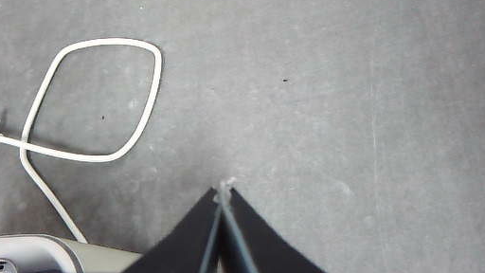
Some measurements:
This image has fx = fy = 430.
Prompt: To line the hand up with the toaster at <8, 264>, how far left or right, and how far up or down? Roughly is fine.
Response: Left 14 cm, then down 12 cm.

Prompt: How far forward, along the gripper's axis, is the toaster at <8, 264> from the tips of the jaws? Roughly is fine.
Response: Around 11 cm.

